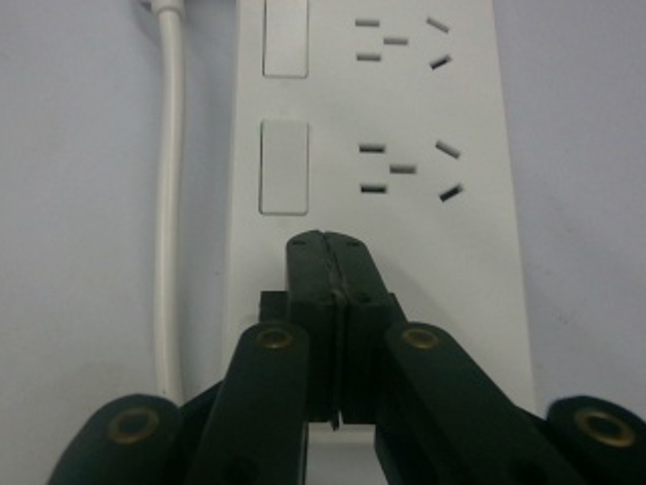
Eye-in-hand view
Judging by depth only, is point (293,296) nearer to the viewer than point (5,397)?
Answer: Yes
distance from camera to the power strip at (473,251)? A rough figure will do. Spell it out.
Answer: Thirteen centimetres
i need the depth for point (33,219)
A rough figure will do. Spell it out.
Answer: Fourteen centimetres
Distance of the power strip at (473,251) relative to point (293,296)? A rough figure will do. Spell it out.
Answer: Seven centimetres
